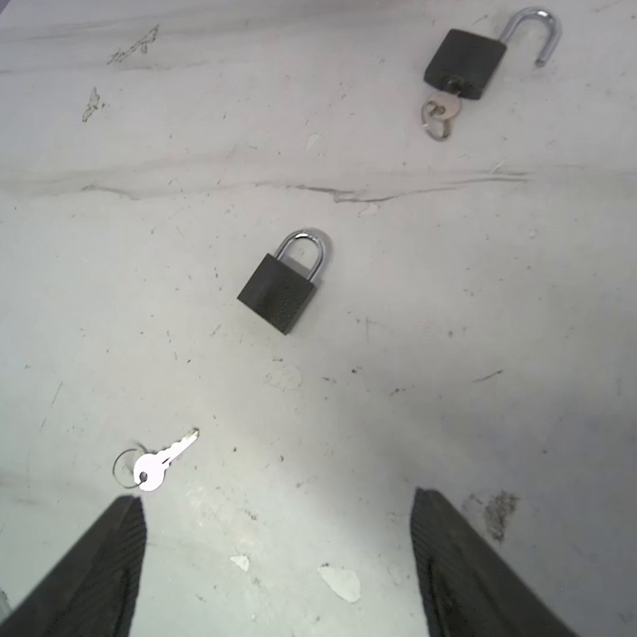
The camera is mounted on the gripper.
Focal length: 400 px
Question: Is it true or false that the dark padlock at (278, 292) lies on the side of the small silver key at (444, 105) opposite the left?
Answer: False.

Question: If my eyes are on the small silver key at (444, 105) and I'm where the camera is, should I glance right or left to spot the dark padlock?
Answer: Left.

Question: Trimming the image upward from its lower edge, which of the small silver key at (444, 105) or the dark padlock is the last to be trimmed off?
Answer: The small silver key.

